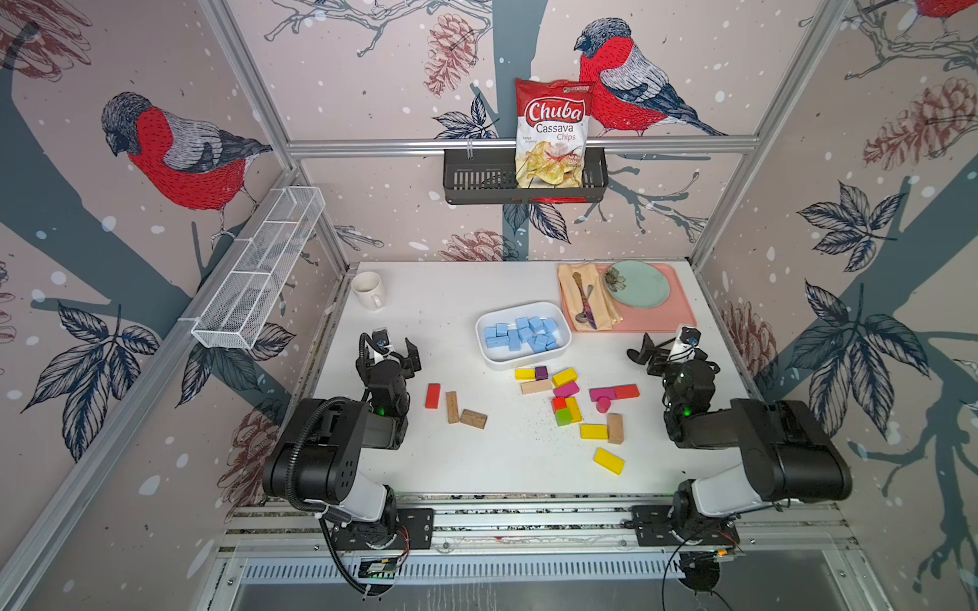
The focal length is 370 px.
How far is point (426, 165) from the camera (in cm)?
101.2
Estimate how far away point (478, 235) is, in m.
1.198
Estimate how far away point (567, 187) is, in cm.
89.0
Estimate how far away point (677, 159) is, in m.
1.006
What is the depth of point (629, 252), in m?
1.257
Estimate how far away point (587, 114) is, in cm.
85.2
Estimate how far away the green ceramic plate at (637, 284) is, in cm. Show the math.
Endpoints: (604, 284), (670, 284)
Actual span ≈ 20.2 cm
Span in the image = 670 − 604 = 66 px
Depth = focal length × actual span / span in the image = 370 × 20.2 / 66 = 113.2 cm
